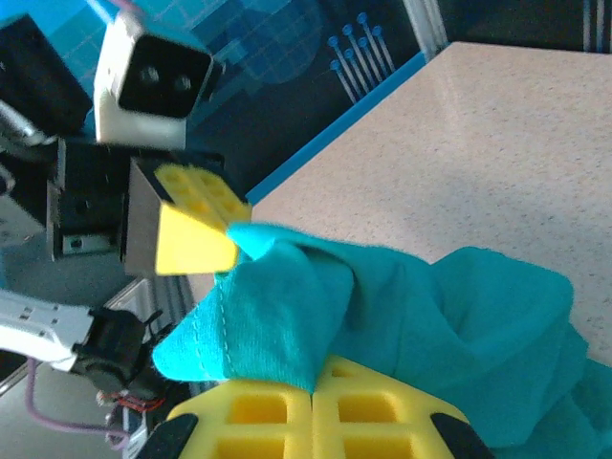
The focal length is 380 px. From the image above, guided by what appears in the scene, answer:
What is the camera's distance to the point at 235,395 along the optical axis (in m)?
0.070

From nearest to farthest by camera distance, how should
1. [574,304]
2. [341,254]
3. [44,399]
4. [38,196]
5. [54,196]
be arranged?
[341,254] → [54,196] → [38,196] → [574,304] → [44,399]

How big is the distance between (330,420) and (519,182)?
0.479m

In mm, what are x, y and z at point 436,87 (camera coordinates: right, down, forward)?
(234, -264, 674)

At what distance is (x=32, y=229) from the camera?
0.861 ft

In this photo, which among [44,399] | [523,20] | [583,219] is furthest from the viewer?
[44,399]

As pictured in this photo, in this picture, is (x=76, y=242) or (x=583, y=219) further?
(x=583, y=219)

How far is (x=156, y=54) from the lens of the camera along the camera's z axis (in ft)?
0.575

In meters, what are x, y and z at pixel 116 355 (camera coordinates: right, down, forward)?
(-0.231, 0.147, 0.448)

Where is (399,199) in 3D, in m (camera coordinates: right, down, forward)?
(0.133, -0.049, 0.543)

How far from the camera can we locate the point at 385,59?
31.08 inches

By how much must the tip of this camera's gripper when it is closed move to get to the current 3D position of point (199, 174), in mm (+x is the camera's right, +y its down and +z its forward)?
(-60, -66, 109)

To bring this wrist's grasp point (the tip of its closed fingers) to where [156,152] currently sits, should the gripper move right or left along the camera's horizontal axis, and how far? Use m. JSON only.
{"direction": "left", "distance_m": 0.084}

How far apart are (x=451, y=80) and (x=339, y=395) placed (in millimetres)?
711

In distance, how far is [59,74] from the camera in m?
0.223

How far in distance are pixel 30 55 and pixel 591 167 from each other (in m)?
0.520

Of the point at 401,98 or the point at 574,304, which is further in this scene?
the point at 401,98

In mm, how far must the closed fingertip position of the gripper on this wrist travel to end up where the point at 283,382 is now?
21

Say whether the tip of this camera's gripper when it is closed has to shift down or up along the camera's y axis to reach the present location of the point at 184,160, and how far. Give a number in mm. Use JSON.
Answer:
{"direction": "up", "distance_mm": 75}

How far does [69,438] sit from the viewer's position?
57.8 centimetres

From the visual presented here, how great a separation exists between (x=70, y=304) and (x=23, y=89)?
26.99 inches

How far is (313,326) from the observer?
8.3 cm

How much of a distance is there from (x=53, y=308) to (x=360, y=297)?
457 mm

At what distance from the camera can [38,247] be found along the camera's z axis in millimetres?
683

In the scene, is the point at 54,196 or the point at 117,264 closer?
the point at 54,196

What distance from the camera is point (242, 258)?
167 mm

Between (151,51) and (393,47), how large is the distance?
729 mm
